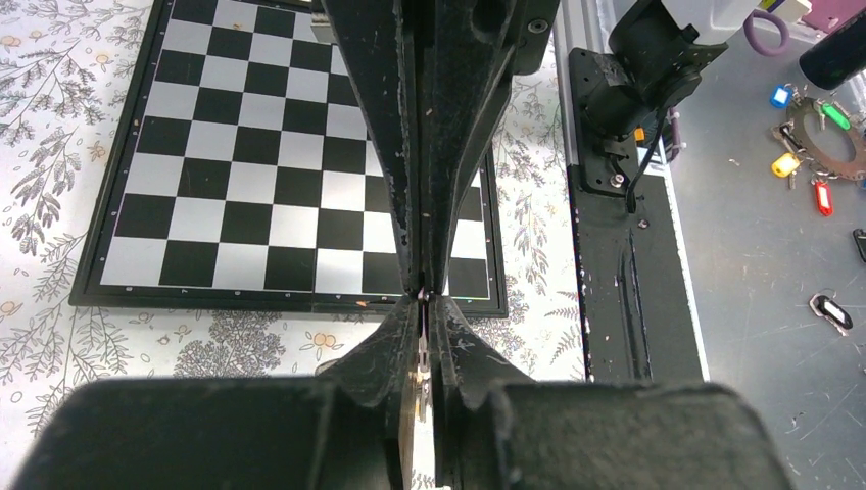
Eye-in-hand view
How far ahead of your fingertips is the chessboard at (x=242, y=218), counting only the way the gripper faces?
0.155 m
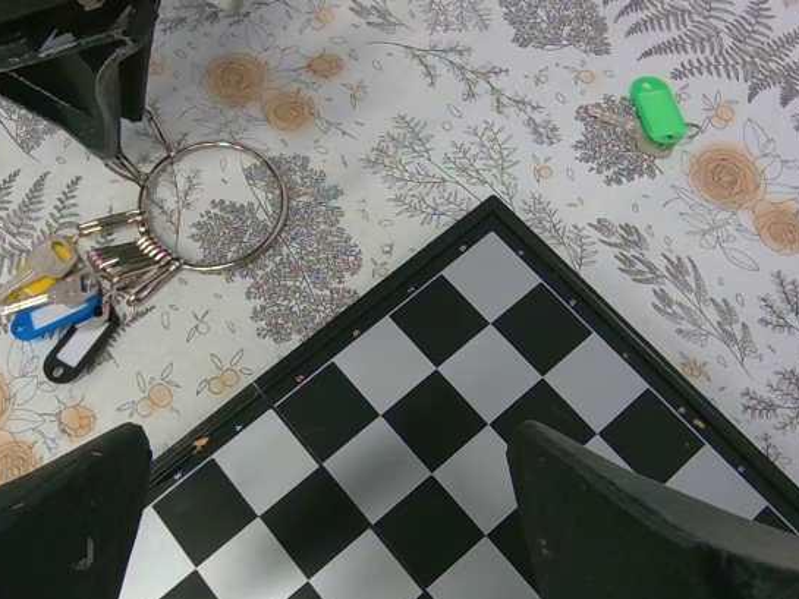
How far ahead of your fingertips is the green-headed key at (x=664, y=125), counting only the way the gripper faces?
0.248 m
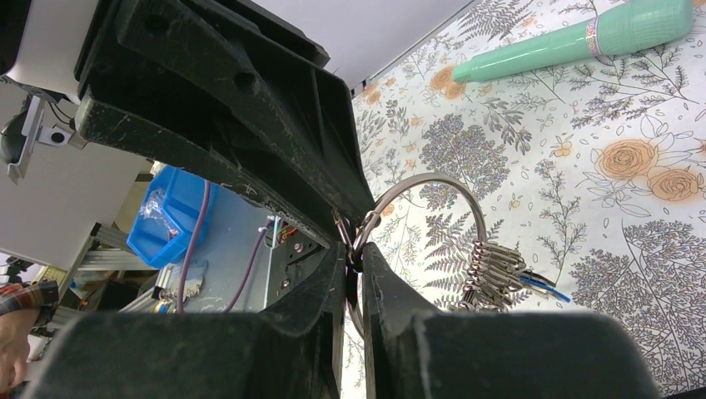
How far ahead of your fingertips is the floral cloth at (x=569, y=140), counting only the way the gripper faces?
0.179 m
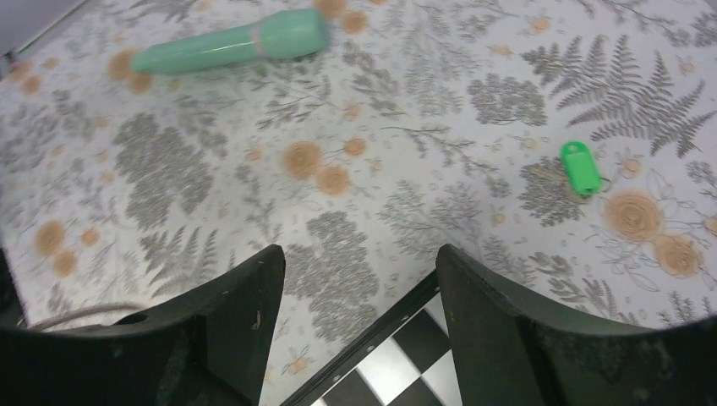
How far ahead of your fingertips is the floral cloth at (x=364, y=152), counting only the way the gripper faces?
0.181 m
